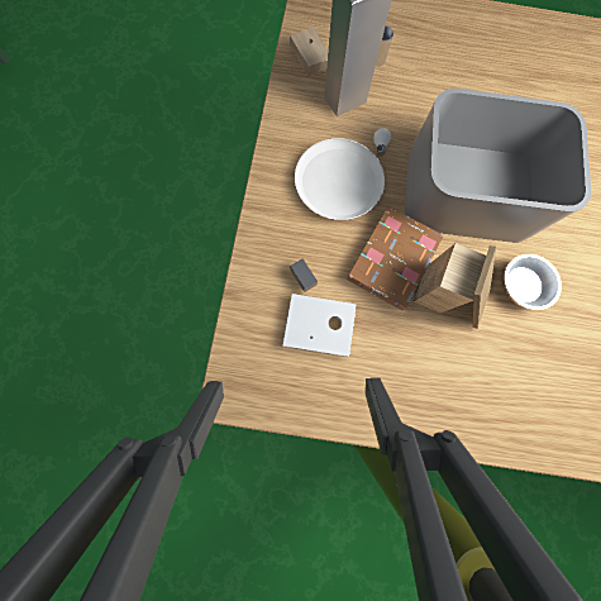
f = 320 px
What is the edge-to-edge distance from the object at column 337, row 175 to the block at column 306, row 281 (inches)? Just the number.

3.2

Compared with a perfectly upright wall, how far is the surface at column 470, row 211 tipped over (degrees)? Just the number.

0

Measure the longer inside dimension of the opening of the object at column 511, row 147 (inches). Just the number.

8.0

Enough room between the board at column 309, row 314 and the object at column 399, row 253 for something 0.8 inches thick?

yes

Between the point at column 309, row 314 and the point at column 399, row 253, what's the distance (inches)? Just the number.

6.6

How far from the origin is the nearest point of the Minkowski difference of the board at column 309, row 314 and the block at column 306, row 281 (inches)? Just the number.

0.3

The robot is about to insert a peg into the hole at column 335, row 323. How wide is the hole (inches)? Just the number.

0.8

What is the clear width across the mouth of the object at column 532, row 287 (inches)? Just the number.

3.1

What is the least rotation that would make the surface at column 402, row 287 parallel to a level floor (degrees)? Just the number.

0

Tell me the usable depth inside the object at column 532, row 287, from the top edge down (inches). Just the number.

0.8

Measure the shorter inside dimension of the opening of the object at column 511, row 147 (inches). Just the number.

6.1

